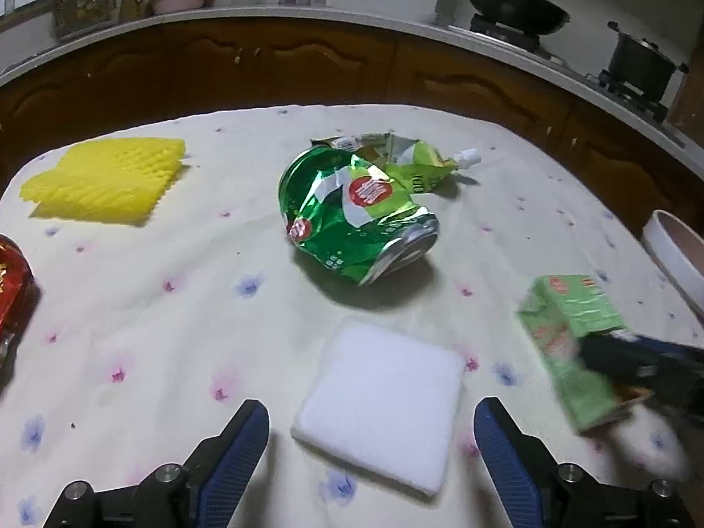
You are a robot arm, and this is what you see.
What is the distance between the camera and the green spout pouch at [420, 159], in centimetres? 25.3 cm
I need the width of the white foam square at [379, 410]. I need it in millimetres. 56 mm
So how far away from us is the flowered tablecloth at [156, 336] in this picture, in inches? 5.8 in
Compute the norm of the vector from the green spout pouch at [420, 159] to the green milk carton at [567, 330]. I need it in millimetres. 171 mm
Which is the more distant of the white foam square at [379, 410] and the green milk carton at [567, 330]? the green milk carton
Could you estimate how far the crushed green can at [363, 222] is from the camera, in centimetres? 17.7 cm
